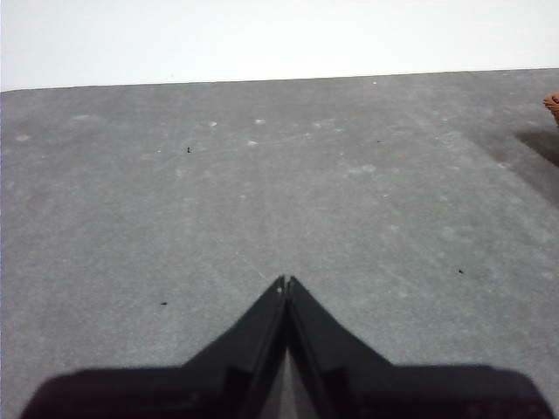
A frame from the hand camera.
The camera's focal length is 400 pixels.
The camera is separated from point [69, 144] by 48.0 cm.
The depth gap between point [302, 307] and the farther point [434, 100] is 51.2 cm.
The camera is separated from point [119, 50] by 64.0 cm.
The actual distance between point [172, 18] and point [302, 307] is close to 64.3 cm.
